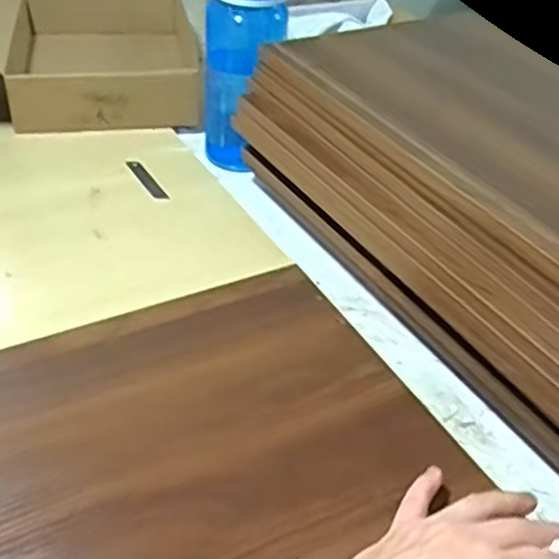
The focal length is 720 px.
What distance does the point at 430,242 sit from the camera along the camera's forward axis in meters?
0.62

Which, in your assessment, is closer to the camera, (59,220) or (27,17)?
(59,220)

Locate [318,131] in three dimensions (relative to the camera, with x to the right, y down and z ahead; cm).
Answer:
(4.0, -15.1, 72.8)

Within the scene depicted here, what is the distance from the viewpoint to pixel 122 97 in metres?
0.98

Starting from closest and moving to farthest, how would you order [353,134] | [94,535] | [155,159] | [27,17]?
1. [94,535]
2. [353,134]
3. [155,159]
4. [27,17]

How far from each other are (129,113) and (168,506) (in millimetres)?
693

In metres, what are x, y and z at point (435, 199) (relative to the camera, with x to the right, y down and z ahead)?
(0.133, -0.069, 0.614)

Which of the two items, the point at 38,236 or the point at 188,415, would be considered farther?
the point at 38,236

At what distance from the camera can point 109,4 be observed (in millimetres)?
1230

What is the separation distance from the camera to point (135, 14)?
1.24 metres

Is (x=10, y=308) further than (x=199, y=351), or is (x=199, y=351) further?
(x=10, y=308)

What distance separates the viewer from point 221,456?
0.47 meters

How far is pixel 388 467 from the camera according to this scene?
473mm

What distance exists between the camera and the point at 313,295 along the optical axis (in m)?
0.61

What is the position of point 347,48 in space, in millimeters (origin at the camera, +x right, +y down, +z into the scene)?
(80, -274, 843)

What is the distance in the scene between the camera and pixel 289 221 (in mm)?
896

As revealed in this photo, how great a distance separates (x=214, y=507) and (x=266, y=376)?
115mm

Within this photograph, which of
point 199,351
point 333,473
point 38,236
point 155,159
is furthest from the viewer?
point 155,159

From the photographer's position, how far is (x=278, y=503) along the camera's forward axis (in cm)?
44.8

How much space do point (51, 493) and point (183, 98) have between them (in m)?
0.72

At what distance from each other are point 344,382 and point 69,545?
218mm

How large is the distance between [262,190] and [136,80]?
24.2 cm

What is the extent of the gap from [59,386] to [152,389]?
6.7cm
